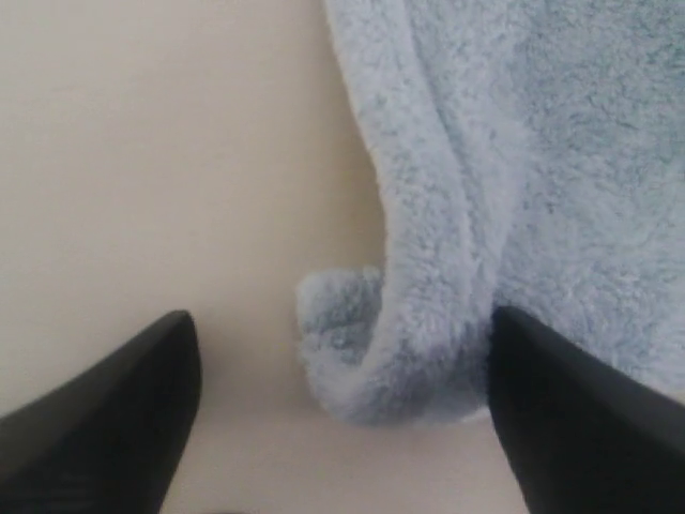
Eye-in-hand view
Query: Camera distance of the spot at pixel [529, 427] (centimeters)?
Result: 9.9 centimeters
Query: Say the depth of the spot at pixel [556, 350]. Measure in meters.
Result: 0.095 meters
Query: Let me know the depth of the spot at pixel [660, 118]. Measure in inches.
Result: 5.0 inches
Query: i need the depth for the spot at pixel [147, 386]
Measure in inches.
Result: 3.6 inches
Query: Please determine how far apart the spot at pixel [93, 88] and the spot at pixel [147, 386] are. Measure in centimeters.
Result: 7.2 centimeters
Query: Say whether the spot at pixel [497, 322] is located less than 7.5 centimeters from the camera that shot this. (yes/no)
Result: No
